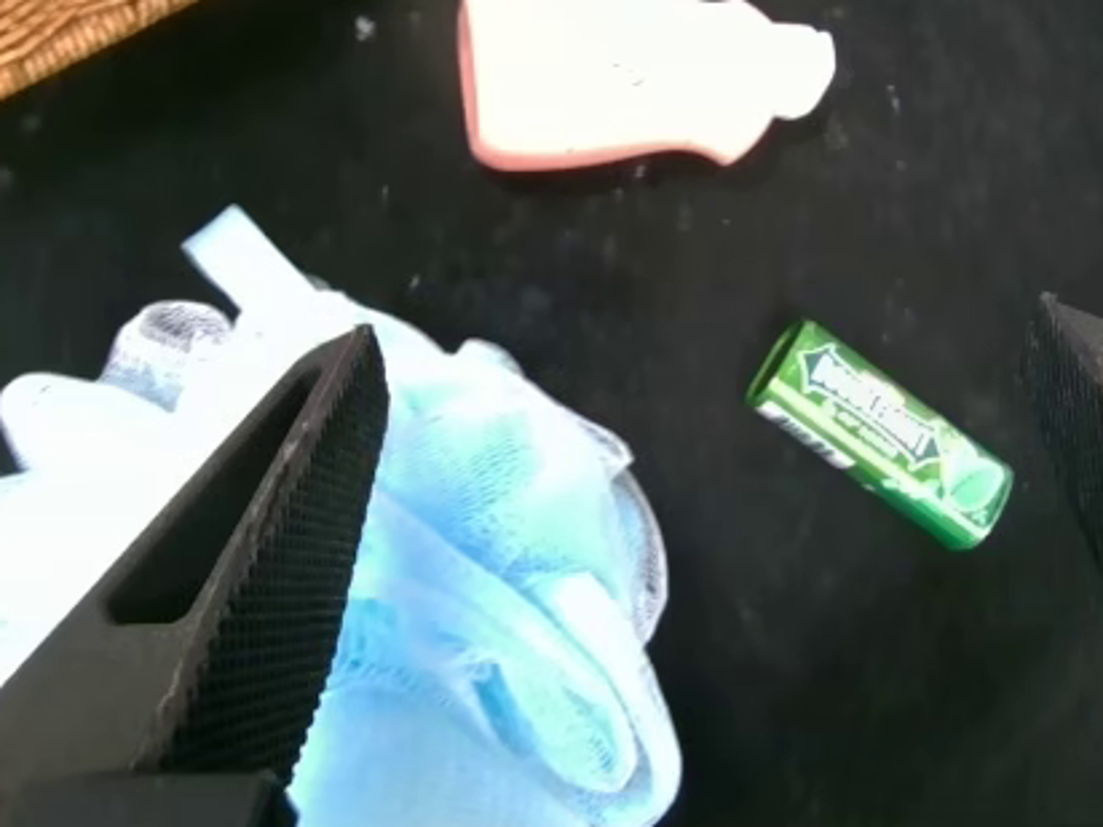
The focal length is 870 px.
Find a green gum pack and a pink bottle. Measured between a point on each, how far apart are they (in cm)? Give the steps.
Green gum pack: pixel (825, 397), depth ~ 24.9 cm
Pink bottle: pixel (611, 70), depth ~ 24.1 cm
Offset in the image plane ~ 11.0 cm
Depth offset = 24.9 - 24.1 = 0.8 cm
Total distance = sqrt(offset in the image plane**2 + depth offset**2) = sqrt(11.0**2 + 0.8**2) = 11.0 cm
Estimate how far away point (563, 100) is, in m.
0.237
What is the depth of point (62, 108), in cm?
22.4
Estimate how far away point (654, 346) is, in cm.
25.4
